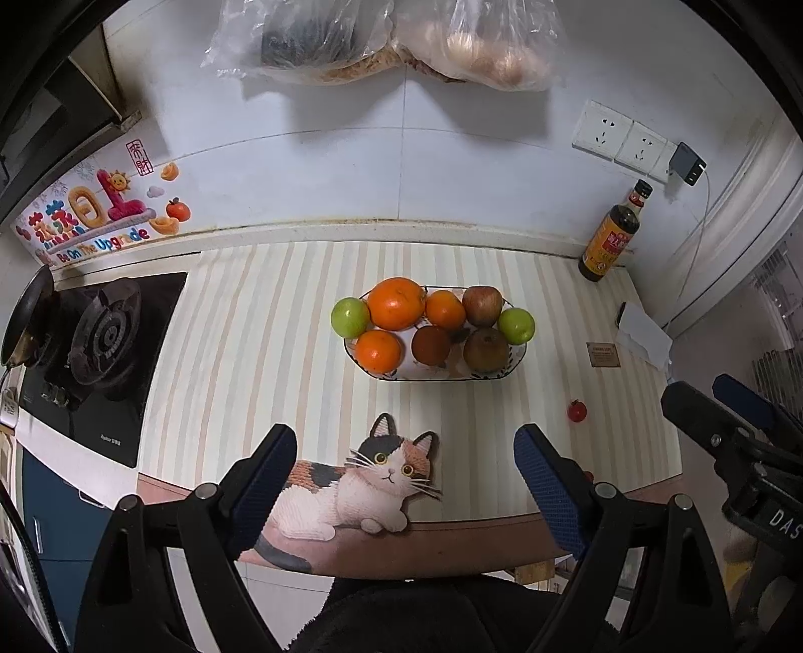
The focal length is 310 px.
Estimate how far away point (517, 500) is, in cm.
36.1
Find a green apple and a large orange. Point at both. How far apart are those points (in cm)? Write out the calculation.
Green apple: pixel (517, 325), depth ≈ 40.9 cm
Large orange: pixel (394, 302), depth ≈ 40.6 cm
Offset in the image plane ≈ 17.3 cm
Depth offset = 40.9 − 40.6 = 0.3 cm
Total distance = √(offset in the image plane² + depth offset²) = √(17.3² + 0.3²) = 17.3 cm
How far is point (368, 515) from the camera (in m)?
0.348
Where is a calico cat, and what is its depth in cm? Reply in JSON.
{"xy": [364, 493], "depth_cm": 36.1}
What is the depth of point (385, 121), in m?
0.349
